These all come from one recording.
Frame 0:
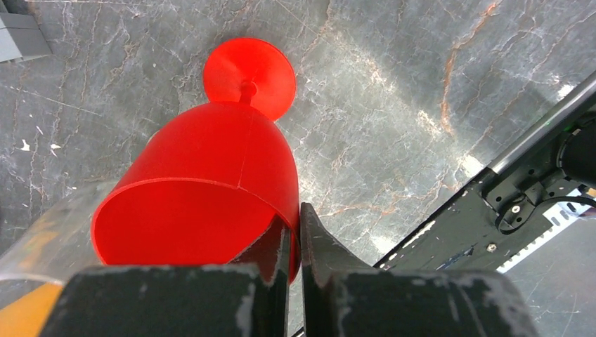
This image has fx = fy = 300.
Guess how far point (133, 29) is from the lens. 0.239 m
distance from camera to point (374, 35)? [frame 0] 0.251 m
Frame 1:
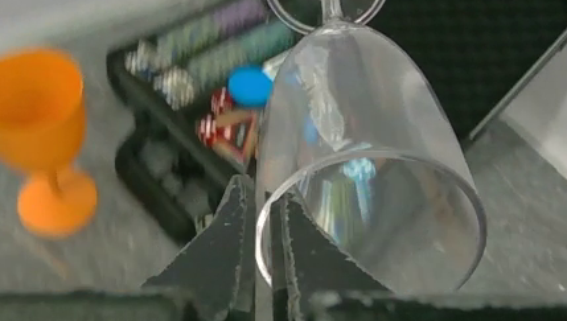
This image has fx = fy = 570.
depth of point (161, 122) 0.571 m
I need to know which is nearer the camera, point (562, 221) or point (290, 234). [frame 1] point (290, 234)
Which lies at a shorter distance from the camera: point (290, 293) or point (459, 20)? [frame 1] point (290, 293)
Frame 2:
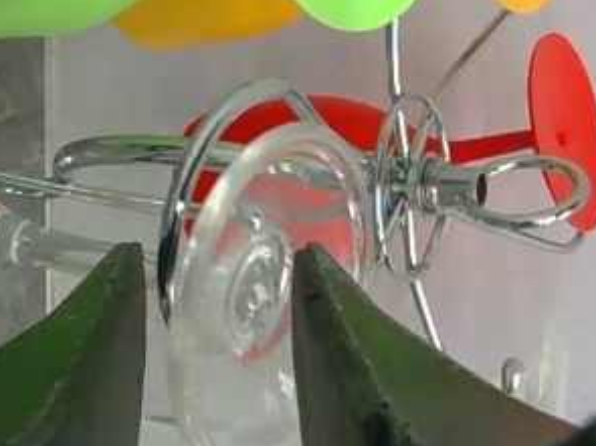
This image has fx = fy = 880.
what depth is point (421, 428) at 0.075 m
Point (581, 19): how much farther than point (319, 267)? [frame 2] 0.290 m
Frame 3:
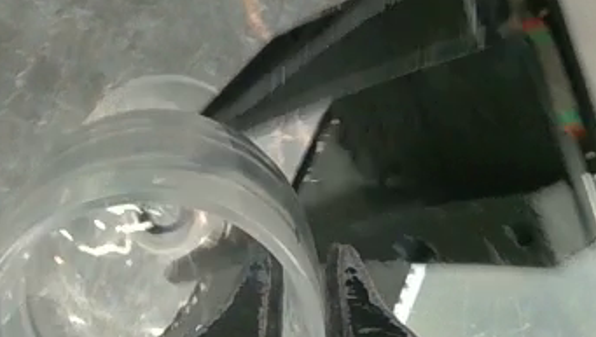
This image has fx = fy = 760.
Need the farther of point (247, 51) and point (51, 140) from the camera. point (247, 51)
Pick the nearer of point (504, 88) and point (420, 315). point (504, 88)
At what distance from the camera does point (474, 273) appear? 0.561 m
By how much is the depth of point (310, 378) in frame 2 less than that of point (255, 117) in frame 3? 0.099 m
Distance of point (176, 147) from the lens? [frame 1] 0.572 m
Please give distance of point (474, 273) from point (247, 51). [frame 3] 0.256 m
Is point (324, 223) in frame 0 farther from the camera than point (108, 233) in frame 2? no
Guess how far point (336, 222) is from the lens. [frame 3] 0.226 m
